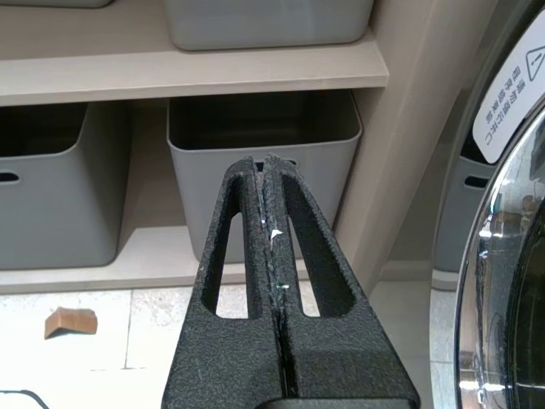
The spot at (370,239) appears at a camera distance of 687 mm.
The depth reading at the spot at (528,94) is 285 mm.
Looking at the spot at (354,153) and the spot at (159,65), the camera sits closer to the spot at (159,65).
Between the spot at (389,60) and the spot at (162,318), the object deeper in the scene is the spot at (162,318).
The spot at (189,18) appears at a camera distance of 507 mm.
